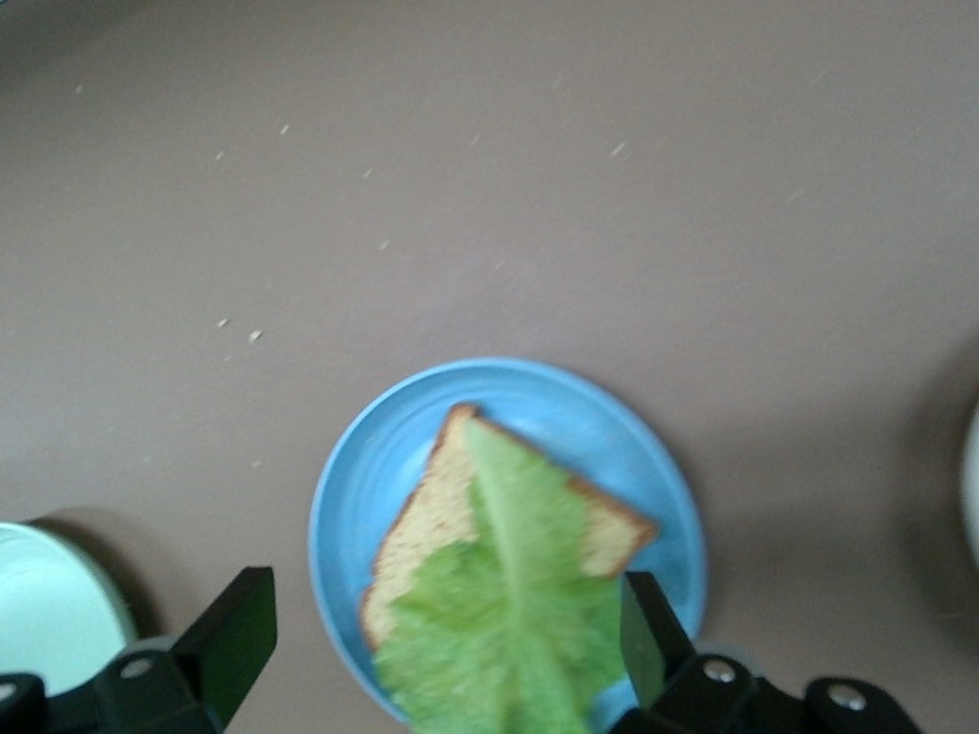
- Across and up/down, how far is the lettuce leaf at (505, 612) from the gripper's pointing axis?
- Right 1.7 cm; down 6.2 cm.
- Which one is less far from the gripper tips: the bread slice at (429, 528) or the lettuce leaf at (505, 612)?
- The lettuce leaf.
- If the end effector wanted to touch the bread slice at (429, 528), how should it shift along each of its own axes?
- Left 2.0 cm; down 3.5 cm; forward 13.0 cm.
